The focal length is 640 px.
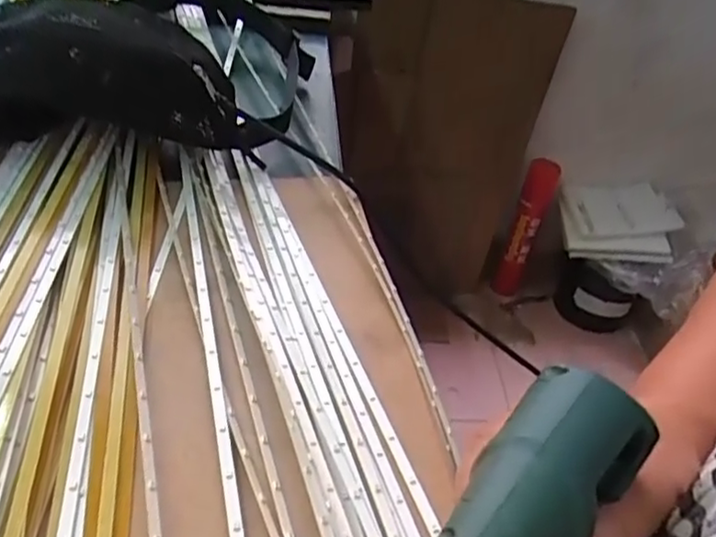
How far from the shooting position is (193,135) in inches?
17.90

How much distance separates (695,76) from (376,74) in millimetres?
524

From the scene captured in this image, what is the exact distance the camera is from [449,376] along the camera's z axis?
4.143ft

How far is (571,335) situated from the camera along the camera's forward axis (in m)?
1.33

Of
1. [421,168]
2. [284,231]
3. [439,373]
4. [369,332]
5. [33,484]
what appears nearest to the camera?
[33,484]

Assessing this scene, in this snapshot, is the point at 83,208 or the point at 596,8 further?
the point at 596,8

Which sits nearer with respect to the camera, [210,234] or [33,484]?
[33,484]

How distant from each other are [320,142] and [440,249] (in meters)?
0.78

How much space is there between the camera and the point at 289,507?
296 millimetres

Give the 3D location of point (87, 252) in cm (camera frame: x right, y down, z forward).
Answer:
(-16.6, -1.0, 38.6)

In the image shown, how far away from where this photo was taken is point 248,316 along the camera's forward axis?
36.9 centimetres

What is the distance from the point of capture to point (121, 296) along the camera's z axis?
369 mm

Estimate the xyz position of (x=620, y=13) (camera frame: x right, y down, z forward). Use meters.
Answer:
(0.367, -0.357, 0.922)

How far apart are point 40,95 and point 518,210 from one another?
2.971 feet

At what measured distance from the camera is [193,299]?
382 millimetres

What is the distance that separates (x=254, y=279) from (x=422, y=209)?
2.658 ft

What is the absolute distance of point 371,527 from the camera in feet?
0.95

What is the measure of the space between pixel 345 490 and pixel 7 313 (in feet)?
0.65

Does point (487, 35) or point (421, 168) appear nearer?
point (487, 35)

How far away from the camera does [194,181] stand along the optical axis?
1.485 ft

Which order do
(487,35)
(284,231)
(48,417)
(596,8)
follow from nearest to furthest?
(48,417), (284,231), (487,35), (596,8)

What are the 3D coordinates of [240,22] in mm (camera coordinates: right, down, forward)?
(-109, -228, 592)

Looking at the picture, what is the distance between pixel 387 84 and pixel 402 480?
2.571ft
